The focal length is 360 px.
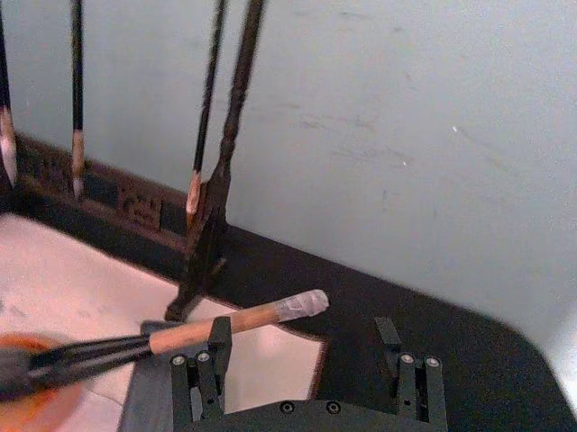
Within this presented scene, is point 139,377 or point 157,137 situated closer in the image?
point 139,377

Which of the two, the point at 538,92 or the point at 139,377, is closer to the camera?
the point at 139,377

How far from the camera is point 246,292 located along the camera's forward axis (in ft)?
1.27

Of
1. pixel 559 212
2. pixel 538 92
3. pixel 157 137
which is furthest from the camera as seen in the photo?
pixel 157 137

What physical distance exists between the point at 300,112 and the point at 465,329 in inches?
12.69

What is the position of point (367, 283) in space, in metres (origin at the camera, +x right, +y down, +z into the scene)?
(0.103, 0.085, 0.453)

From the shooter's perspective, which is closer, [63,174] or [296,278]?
[63,174]

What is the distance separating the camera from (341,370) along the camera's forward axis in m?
0.32

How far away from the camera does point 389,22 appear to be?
36.4 centimetres

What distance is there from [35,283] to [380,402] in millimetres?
329

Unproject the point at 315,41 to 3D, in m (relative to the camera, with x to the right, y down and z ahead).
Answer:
(0.032, -0.193, 0.391)

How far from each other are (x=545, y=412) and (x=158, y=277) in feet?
1.30

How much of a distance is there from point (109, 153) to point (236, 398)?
1.366 feet

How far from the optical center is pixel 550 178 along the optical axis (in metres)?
0.38

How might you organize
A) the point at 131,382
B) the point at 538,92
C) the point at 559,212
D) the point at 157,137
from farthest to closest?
the point at 157,137
the point at 559,212
the point at 538,92
the point at 131,382

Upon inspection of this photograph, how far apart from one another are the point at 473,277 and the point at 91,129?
569 millimetres

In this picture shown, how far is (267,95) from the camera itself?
0.43 m

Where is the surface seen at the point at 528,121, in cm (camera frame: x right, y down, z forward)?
(24.9, -9.7, 36.1)

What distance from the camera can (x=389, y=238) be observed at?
0.46 meters

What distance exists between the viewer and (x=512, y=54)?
34.3 centimetres

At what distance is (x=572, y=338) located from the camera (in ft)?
1.44

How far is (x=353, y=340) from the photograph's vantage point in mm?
359

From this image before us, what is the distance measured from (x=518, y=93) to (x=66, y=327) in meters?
0.47
